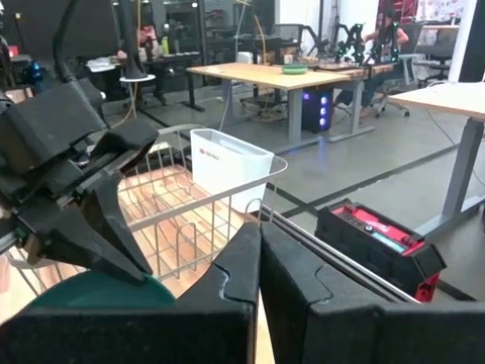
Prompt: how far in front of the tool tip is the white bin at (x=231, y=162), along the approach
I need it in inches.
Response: 16.0 in

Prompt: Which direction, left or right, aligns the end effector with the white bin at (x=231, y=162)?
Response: Left

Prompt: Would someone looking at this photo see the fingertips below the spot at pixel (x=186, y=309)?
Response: No

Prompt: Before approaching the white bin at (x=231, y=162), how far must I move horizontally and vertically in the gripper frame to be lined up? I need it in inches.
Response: Left by 0.7 in, down by 4.1 in

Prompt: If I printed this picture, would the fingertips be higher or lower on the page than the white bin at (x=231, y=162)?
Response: Lower

